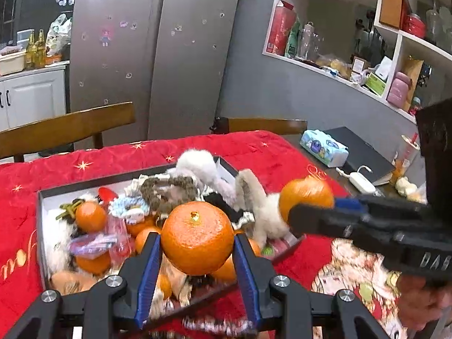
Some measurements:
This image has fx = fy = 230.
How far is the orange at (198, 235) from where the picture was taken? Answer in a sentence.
In camera coordinates, the orange at (198, 235) has a depth of 10.6 centimetres.
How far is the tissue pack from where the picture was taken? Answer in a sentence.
In camera coordinates, the tissue pack has a depth of 55.8 centimetres.
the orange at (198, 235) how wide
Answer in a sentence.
The estimated width of the orange at (198, 235) is 3.7 centimetres.
